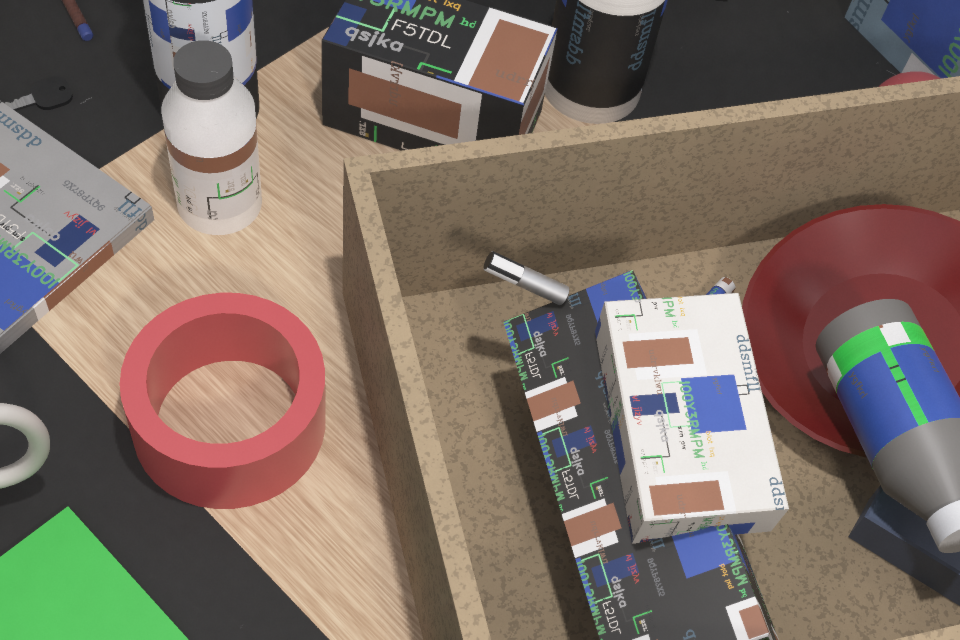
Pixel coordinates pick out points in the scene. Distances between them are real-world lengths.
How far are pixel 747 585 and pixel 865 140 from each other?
287 millimetres

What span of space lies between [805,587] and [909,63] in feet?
1.271

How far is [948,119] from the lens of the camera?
0.738 meters

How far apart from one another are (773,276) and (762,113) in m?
0.100

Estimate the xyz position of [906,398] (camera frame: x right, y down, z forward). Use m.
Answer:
(0.207, 0.038, 0.640)

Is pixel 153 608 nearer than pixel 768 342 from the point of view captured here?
Yes

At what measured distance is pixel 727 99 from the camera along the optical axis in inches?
34.04

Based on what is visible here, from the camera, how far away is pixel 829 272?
0.755 m

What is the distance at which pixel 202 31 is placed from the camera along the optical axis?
72.6 centimetres

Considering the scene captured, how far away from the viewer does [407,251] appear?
0.716 m

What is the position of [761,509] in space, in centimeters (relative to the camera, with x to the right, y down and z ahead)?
(12.3, 8.3, 57.8)

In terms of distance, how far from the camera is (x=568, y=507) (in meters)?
0.616

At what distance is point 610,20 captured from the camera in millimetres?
767

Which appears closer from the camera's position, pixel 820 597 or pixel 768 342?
pixel 820 597

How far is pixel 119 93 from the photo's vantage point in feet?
2.691

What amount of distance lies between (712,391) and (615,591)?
10.1 centimetres

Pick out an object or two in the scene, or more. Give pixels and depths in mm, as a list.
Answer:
- box (688, 417): 596 mm
- bottle (212, 141): 700 mm

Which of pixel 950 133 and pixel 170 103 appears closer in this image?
pixel 170 103
